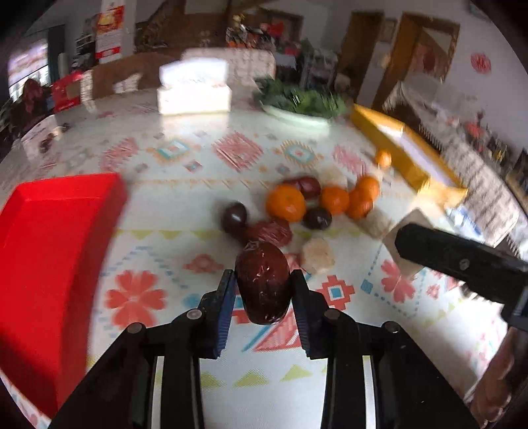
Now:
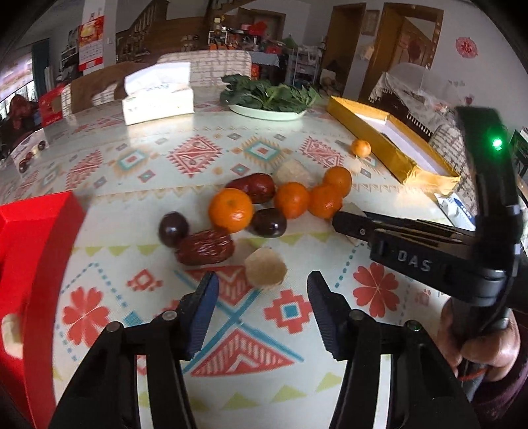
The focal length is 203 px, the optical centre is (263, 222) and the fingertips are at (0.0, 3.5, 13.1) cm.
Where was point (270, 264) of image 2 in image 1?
[323, 251]
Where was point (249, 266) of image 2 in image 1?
[306, 252]
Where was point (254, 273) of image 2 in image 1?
[310, 258]
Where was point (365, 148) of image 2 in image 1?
[387, 158]
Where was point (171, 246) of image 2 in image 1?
[231, 233]
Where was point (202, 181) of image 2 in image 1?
[250, 176]
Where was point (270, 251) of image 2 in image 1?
[322, 241]
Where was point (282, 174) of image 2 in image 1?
[321, 177]
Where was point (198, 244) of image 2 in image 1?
[263, 231]
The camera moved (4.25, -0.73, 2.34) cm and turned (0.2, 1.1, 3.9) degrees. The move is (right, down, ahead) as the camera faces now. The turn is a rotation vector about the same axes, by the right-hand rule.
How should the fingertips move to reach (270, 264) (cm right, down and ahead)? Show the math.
Match in image 1: (323, 251)
Lens distortion: small
Without the rotation = (323, 251) rotated by (-0.2, -1.1, -3.9) degrees = (321, 248)
Shift in x = 321 − 270 = 51 px
Pixels from centre = 321 − 263 = 58 px
Depth = (focal length × move right − pixels from centre × move ahead) / shift = (203 × 4.25 − 58 × 2.34) / 51 = (862.75 − 135.72) / 51 = 727.03 / 51 = 14.3 cm
Right of the camera = (x − centre x) × depth / focal length = (270 − 263) × 14.3 / 203 = 0.5 cm
Down from the camera = (y − centre y) × depth / focal length = (264 − 222) × 14.3 / 203 = 3.0 cm
Offset = (right, down, depth) − fingertips = (0.5, 3.0, 14.3) − (0.0, 3.5, 13.1) = (0.5, -0.5, 1.2) cm
Would the fingertips close on that exact spot? maybe
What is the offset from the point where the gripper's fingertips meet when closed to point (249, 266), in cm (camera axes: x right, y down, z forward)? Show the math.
Match in image 1: (306, 252)
Lens distortion: small
Without the rotation = (306, 252) rotated by (-0.2, -1.1, -3.9) degrees = (304, 250)
Shift in x = 304 − 249 = 55 px
Pixels from centre = 304 − 263 = 41 px
Depth = (focal length × move right − pixels from centre × move ahead) / shift = (203 × 4.25 − 41 × 2.34) / 55 = (862.75 − 95.94) / 55 = 766.81 / 55 = 13.9 cm
Right of the camera = (x − centre x) × depth / focal length = (249 − 263) × 13.9 / 203 = -1.0 cm
Down from the camera = (y − centre y) × depth / focal length = (266 − 222) × 13.9 / 203 = 3.0 cm
Offset = (right, down, depth) − fingertips = (-1.0, 3.0, 13.9) − (0.0, 3.5, 13.1) = (-1.0, -0.5, 0.8) cm
Would the fingertips close on that exact spot? maybe
